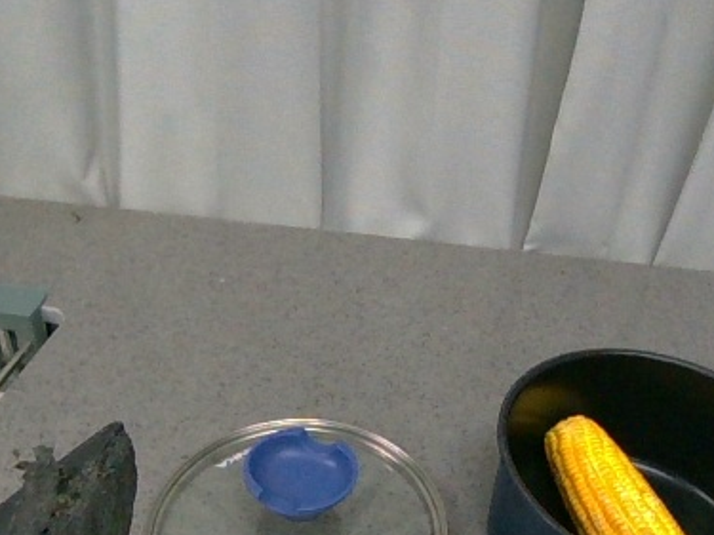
pixel (619, 307) z-depth (cm) = 65.4
pixel (73, 385) camera distance (cm) = 53.4
pixel (176, 265) camera depth (cm) = 67.6
depth to pixel (362, 221) (cm) = 74.6
